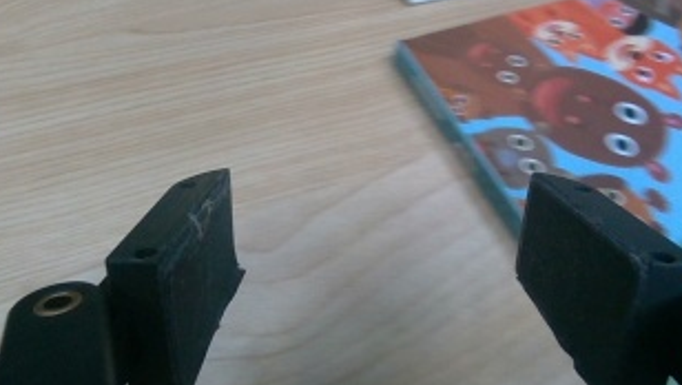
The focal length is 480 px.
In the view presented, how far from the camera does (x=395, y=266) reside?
5.46 inches

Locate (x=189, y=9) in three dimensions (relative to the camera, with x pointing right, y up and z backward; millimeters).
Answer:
(-62, 75, -193)

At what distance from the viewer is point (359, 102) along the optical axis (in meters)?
0.17

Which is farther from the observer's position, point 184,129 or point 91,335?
point 184,129

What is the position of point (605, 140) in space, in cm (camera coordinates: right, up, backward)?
(8.4, 1.7, -15.3)

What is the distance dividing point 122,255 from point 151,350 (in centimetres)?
1.5

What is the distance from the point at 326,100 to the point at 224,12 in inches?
2.48

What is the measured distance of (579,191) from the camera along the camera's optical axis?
0.293ft

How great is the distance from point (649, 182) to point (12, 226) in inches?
7.51

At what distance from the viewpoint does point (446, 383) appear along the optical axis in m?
0.12

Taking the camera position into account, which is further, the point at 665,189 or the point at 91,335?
the point at 665,189

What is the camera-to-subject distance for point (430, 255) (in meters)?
0.14

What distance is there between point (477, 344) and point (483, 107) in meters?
0.08

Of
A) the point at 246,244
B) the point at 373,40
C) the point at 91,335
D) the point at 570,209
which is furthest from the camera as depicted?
the point at 373,40

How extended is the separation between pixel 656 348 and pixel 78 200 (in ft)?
0.48

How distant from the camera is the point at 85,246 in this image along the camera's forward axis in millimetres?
137

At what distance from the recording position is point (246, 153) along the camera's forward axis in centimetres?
15.7

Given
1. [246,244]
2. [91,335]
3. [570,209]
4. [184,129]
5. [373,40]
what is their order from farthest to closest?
[373,40] > [184,129] > [246,244] > [570,209] > [91,335]

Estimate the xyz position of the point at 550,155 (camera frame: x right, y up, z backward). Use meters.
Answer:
(0.065, 0.011, -0.149)

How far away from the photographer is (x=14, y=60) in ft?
0.57

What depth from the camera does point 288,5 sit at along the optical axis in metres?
0.20

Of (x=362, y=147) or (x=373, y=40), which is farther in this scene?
(x=373, y=40)

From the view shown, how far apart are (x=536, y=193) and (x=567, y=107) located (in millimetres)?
81
